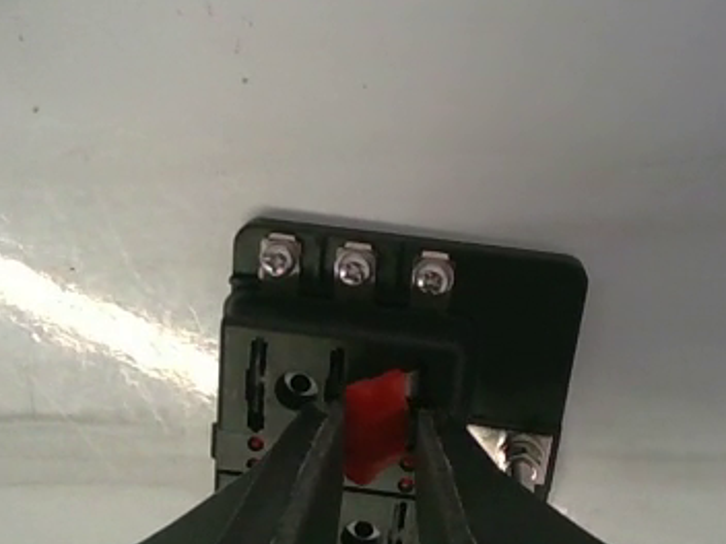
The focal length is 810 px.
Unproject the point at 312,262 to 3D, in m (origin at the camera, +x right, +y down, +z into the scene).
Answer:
(-0.010, -0.002, 0.162)

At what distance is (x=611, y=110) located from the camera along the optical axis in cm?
15.2

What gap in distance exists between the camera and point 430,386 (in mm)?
156

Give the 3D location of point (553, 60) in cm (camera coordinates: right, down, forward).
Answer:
(3.5, -3.9, 15.1)

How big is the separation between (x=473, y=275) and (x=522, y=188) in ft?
0.06

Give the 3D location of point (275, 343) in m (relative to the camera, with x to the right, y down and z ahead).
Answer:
(-0.017, 0.014, 0.158)

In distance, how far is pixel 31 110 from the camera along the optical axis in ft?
0.55

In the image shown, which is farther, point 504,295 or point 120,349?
point 120,349

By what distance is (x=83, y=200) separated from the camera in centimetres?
17.1

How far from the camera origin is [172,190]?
0.17 metres

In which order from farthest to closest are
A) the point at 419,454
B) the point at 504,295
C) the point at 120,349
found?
the point at 120,349 → the point at 504,295 → the point at 419,454

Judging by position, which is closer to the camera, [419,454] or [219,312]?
[419,454]

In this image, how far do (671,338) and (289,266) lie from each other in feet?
0.26

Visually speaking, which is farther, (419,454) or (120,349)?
(120,349)

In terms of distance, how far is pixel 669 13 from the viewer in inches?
5.75

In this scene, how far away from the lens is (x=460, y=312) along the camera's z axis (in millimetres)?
159

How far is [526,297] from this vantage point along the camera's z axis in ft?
0.52

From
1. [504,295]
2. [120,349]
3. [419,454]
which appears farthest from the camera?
[120,349]

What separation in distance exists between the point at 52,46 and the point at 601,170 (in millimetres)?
109

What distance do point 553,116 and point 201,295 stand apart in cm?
8.1

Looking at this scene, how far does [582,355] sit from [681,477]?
0.04 metres

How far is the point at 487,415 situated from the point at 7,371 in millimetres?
108

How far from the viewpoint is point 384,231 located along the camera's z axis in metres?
0.16
